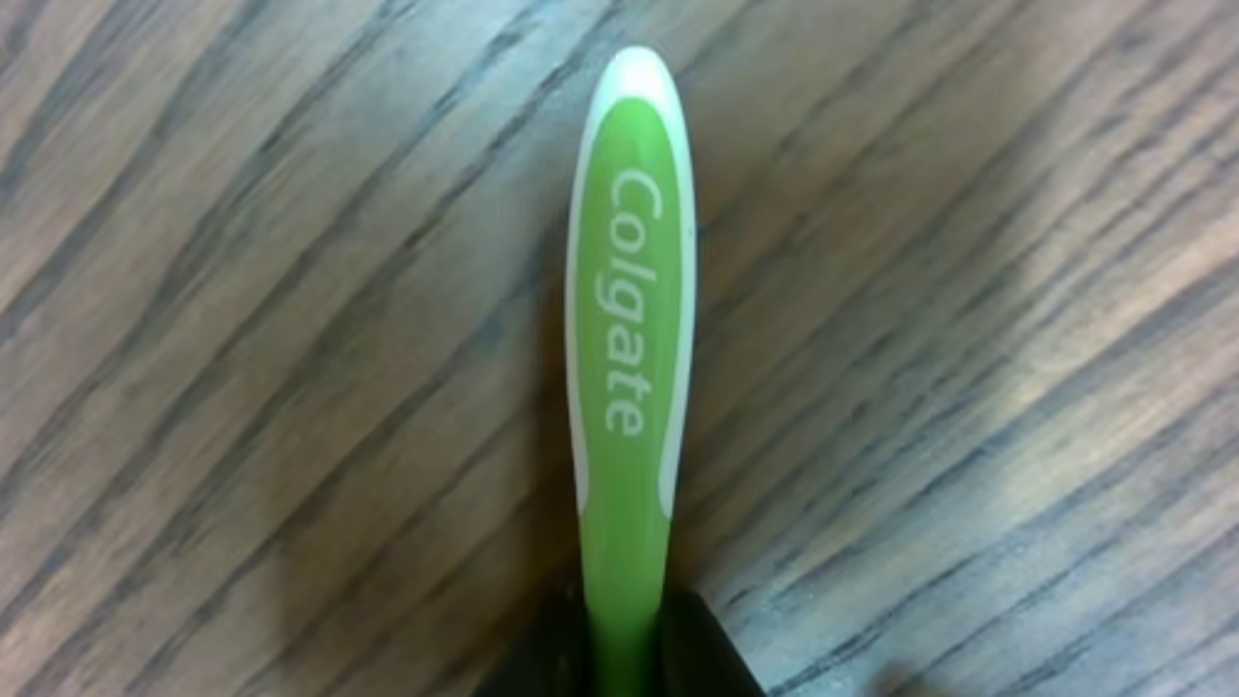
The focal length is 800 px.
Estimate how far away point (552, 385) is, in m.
0.09
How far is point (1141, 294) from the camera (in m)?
0.09
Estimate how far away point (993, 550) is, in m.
0.10
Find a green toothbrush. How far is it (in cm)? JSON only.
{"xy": [634, 225], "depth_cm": 8.0}
